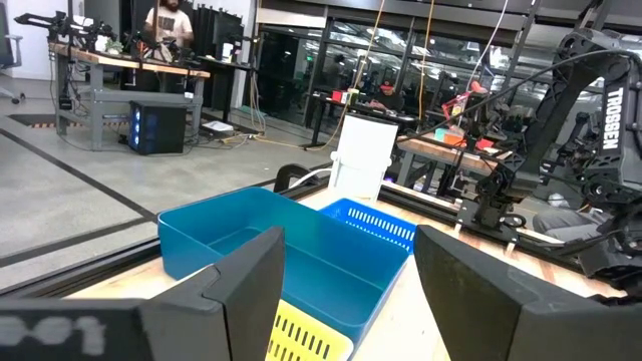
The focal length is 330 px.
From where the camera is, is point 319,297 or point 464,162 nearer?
point 319,297

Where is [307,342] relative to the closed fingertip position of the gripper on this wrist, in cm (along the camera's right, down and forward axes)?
(-2.3, 11.3, 16.0)

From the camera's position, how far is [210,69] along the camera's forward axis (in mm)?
3600

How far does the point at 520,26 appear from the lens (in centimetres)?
358.2

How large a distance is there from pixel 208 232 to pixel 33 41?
4.512m

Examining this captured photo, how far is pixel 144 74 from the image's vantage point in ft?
10.343

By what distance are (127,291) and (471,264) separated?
360 mm

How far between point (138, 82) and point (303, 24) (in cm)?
223.0

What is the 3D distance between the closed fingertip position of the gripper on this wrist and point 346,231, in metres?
0.348

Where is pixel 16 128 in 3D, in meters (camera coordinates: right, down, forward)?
(-2.856, -0.513, 2.995)

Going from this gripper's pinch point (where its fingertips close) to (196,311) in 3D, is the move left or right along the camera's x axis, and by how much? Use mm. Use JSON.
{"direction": "left", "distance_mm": 31}

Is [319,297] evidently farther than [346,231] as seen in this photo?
No

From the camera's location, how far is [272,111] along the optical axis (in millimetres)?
4760

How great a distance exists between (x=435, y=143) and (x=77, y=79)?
3202mm

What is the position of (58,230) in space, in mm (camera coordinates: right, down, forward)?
(-1403, 245, 1703)

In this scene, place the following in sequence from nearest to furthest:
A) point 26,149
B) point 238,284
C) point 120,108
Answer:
1. point 238,284
2. point 26,149
3. point 120,108

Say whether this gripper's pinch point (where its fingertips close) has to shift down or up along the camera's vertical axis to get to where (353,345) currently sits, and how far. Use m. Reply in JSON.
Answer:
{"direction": "down", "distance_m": 0.116}

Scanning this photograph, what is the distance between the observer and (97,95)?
272.0cm

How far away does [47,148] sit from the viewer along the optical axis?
8.893 ft

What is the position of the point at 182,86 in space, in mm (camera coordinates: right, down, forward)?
(-1524, -1050, 3491)

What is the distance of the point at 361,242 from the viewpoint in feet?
1.461

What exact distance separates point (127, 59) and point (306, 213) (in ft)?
9.452

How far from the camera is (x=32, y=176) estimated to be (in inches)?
86.85

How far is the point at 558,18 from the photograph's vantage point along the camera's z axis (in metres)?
3.406

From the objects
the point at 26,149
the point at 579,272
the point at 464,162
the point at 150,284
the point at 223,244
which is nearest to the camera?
the point at 150,284

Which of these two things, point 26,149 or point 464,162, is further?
point 26,149

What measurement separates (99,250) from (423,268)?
1.941 metres
